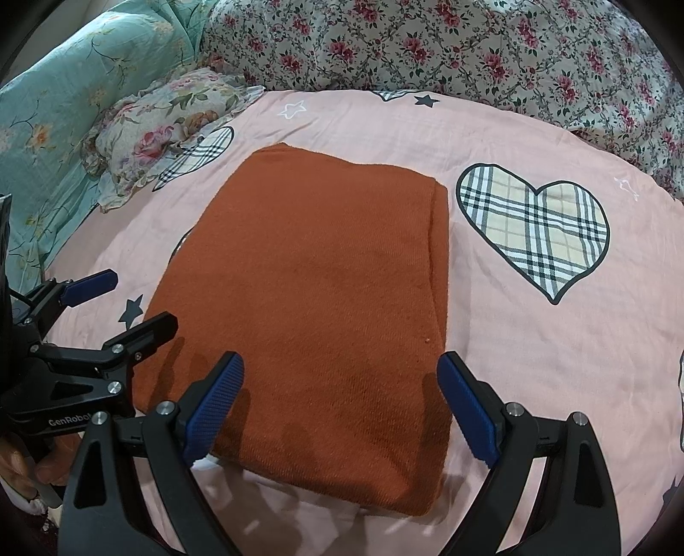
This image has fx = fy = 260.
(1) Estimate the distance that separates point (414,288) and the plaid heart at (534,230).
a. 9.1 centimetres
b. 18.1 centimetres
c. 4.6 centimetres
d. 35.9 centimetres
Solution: b.
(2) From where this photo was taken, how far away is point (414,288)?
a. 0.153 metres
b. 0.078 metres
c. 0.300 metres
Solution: a.
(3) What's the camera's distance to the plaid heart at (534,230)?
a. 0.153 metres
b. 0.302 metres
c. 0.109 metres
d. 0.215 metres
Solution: d.
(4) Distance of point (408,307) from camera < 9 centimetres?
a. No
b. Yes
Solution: a.
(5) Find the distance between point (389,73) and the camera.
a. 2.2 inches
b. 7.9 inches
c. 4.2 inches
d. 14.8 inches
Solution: d.
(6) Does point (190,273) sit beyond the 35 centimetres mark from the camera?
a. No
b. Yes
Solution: a.
